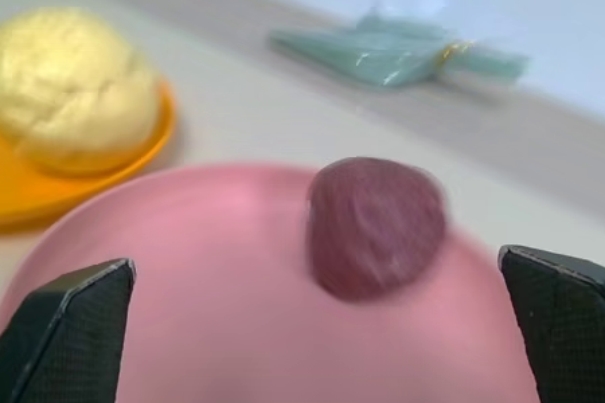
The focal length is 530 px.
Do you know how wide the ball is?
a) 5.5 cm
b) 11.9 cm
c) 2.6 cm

a

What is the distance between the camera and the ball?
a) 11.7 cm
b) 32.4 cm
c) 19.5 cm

c

